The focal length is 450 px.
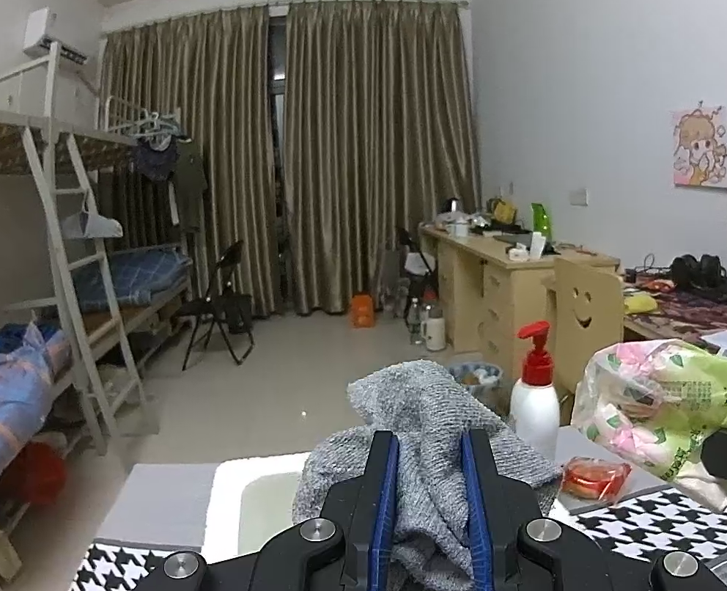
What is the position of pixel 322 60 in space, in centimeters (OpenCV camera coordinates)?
(-40.2, -199.0, 346.9)

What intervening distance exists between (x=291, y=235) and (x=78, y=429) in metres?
2.394

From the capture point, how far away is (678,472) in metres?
0.125

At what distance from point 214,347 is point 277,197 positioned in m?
1.390

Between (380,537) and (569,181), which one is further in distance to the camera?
(569,181)

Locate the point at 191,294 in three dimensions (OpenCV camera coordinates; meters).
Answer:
(-1.479, -0.026, 3.683)

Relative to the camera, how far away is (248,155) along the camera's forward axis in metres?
3.609

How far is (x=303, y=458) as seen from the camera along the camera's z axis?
9.90 inches

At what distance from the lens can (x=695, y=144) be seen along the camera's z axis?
1.263 m

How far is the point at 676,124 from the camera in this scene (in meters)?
1.343

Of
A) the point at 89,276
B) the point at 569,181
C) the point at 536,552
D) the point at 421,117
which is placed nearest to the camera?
the point at 536,552

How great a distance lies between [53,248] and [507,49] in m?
3.081

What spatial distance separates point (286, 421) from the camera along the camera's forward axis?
2.119 metres

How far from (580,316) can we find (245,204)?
3082mm

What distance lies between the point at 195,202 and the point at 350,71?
65.75 inches

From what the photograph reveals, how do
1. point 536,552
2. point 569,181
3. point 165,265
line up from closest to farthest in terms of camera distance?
1. point 536,552
2. point 569,181
3. point 165,265

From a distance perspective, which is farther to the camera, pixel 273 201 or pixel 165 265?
pixel 273 201

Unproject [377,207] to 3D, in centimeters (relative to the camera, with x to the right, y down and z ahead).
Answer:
(10.5, -74.2, 379.1)

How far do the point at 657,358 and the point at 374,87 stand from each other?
152.44 inches

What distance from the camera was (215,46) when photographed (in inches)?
132.10

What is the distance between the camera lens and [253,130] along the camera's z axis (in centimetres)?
357.0

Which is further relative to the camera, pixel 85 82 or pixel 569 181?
pixel 85 82

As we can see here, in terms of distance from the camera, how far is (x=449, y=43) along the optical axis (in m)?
3.521
